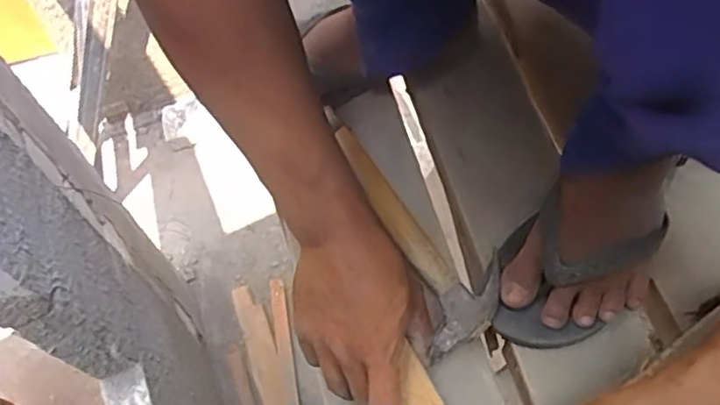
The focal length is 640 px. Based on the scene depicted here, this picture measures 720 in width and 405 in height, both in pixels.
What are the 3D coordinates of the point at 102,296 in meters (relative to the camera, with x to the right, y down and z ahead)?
(-0.553, 0.202, 1.366)

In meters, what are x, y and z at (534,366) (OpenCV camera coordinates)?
(0.141, 0.133, 0.516)

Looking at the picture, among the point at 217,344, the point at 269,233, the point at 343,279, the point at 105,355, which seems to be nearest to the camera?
the point at 343,279

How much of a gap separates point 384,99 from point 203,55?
0.946ft

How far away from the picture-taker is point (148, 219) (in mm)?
2658

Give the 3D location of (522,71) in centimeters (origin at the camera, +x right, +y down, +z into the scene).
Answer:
(17.1, -13.8, 67.0)

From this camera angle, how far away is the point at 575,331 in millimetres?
507

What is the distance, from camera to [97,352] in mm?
1308

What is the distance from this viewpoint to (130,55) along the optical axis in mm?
2714

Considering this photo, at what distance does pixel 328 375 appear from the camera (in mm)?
458

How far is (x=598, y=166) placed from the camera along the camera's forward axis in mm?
527

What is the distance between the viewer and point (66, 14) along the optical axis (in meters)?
2.385

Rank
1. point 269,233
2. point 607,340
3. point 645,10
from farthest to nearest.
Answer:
point 269,233 → point 607,340 → point 645,10

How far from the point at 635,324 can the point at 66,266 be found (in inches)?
41.64

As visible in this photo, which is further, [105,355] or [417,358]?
[105,355]

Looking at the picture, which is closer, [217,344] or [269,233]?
[217,344]

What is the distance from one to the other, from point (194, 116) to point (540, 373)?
2.563 meters

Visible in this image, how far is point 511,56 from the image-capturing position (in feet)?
2.211

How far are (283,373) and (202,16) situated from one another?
2.026 metres

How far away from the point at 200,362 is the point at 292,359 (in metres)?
0.328

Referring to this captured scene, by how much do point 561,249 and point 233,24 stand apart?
30.6cm

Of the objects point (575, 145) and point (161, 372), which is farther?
point (161, 372)

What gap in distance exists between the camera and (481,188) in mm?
584
